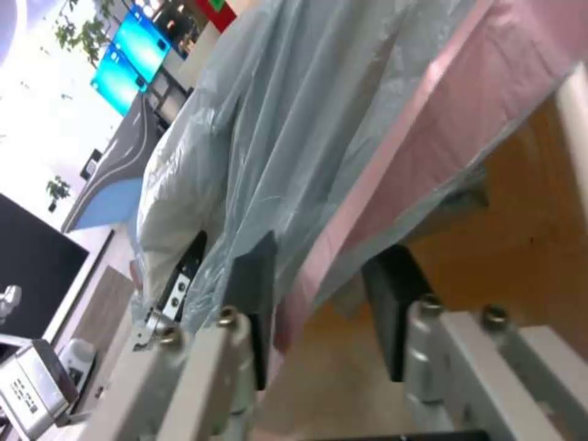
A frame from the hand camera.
[request] What's the depth to pixel (32, 190)?
A: 1.83 m
B: 5.54 m
C: 3.83 m
D: 2.65 m
[reply] C
[request] What depth would a depth sensor at the camera report for pixel (56, 176)?
A: 2.51 m
B: 6.11 m
C: 3.91 m
[reply] C
[request] Distance of pixel (65, 176) from camera < 1.7 m?
A: No
B: Yes
[reply] A
[request] Depth of pixel (57, 199) from the viewer?
A: 0.96 m
B: 3.95 m
C: 1.95 m
D: 0.48 m
[reply] B
[request] What's the z-distance of pixel (102, 185) from the camera?
A: 6.01 m
B: 9.26 m
C: 2.53 m
D: 3.90 m
[reply] D
[request] Between pixel (32, 190) and pixel (102, 185), how far is it?
A: 0.28 m
B: 0.49 m
C: 0.88 m
[reply] C
[request] Say how far pixel (57, 199) is from pixel (65, 176).
A: 0.16 m
B: 0.10 m
C: 0.25 m
D: 0.40 m
[reply] C
